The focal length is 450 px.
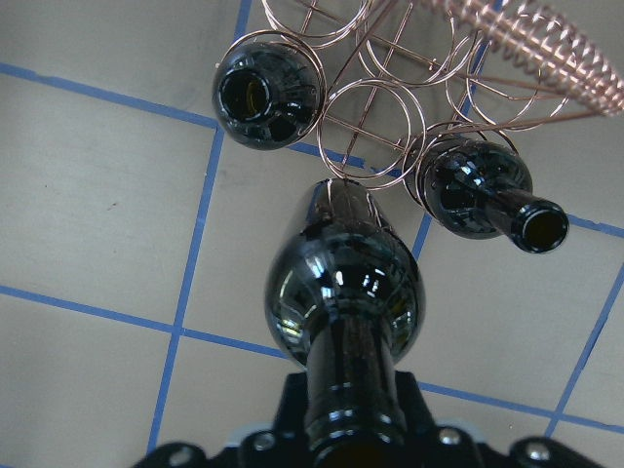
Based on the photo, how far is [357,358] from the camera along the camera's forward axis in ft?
0.47

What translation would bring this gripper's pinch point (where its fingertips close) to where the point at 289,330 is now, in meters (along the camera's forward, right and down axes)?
(0.029, -0.022, -0.018)

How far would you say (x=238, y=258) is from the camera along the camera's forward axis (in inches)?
19.90

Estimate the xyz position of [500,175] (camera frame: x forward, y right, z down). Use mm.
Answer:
(303, 124, -39)

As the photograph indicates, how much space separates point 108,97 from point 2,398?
1.273 feet

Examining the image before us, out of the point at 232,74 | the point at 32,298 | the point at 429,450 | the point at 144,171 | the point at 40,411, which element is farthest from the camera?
the point at 40,411

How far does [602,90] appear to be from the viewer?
0.16m

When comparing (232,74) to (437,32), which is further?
(437,32)

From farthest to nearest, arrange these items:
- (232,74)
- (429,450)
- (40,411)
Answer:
1. (40,411)
2. (232,74)
3. (429,450)

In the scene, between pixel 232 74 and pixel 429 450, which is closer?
pixel 429 450

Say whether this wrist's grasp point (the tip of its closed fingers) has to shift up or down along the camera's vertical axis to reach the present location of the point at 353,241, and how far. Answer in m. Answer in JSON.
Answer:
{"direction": "up", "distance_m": 0.055}

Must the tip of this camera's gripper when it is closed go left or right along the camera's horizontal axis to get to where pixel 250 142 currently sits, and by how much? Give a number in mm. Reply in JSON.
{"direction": "left", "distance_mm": 57}

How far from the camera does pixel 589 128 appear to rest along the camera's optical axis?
47.5cm

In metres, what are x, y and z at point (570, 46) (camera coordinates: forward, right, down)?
(0.154, 0.087, -0.064)

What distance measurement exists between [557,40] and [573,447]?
598 millimetres

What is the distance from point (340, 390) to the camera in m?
0.13

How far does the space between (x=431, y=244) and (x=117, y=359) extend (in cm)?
38.8

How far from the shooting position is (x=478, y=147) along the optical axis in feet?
1.08

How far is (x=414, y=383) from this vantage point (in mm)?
148

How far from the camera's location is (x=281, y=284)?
7.70 inches

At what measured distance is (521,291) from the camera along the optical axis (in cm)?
52.1

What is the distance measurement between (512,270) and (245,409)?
357 millimetres

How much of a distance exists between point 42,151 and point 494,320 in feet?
1.75

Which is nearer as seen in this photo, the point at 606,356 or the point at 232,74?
the point at 232,74

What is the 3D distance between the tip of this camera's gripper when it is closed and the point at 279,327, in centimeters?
4.7

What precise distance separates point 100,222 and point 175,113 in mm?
145

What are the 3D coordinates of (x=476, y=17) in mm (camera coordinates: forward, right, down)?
(154, 55, -74)
